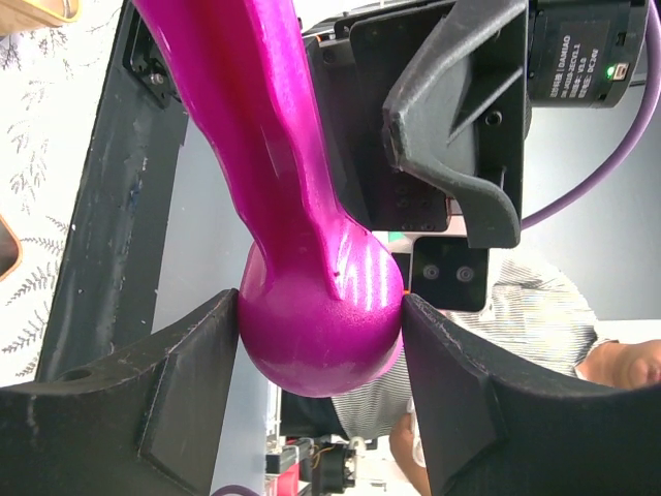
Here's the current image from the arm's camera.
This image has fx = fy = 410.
Tell me the distance from the camera to the surface at (446, 420). Give it in centimeters.
9.2 centimeters
Please estimate how far the surface at (446, 420) lies from the surface at (633, 23). Give it in centimeters.
19.6 centimeters
Determine the distance from the surface at (360, 37) to the surface at (634, 209). Give it in centimeters.
290.9 centimeters
How far does the camera sit from the surface at (435, 55)? Give it in centimeters.
9.8 centimeters
If you measured from the camera, how much farther would the surface at (158, 102) be than the surface at (633, 23)? Give it in centimeters.
25.6 centimeters
The surface at (634, 209) and the surface at (589, 419): which one is nearer to the camera?
the surface at (589, 419)
